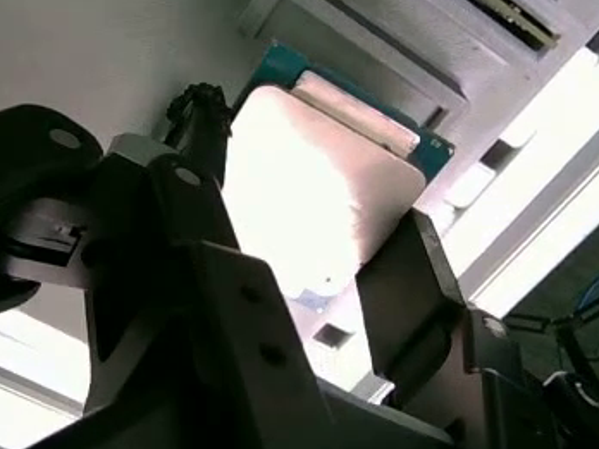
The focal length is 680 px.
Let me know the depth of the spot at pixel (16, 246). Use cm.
10.1 centimeters
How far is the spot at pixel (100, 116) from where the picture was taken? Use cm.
17.9 centimeters
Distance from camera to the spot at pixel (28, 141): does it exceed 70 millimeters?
yes
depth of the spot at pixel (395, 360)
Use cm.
13.5 centimeters
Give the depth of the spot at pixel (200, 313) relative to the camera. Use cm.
8.4 centimeters
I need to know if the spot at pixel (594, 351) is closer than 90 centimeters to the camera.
no
